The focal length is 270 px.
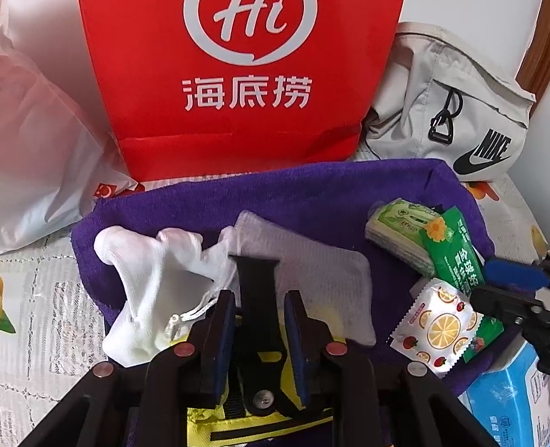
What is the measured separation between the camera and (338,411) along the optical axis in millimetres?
55

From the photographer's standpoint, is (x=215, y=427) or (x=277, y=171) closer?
(x=215, y=427)

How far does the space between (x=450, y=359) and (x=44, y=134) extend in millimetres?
350

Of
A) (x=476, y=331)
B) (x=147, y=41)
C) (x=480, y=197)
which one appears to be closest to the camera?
(x=147, y=41)

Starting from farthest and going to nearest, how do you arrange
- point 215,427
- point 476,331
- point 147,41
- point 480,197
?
point 480,197 → point 476,331 → point 147,41 → point 215,427

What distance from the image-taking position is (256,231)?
0.178m

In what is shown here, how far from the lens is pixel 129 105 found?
0.169 metres

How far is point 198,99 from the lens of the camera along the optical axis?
178 millimetres

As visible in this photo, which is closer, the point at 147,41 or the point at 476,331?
the point at 147,41

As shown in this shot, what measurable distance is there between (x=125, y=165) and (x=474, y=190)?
1.474ft

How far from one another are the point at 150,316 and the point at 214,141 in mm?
151

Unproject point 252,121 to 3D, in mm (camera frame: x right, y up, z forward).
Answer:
(-17, 82, 204)

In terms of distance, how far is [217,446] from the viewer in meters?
0.095

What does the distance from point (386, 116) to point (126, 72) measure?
246mm

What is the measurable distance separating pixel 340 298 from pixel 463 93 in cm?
25.5

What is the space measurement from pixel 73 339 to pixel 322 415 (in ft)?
0.589

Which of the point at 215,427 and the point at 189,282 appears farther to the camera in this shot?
the point at 189,282

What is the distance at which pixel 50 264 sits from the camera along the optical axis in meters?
0.170

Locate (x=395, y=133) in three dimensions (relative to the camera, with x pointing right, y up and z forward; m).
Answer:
(0.137, 0.101, 0.268)

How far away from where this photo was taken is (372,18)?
0.470ft

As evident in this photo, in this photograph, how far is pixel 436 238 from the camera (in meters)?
0.168

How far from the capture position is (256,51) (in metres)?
0.155

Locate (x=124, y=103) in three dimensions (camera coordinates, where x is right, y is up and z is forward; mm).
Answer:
(-113, 93, 166)
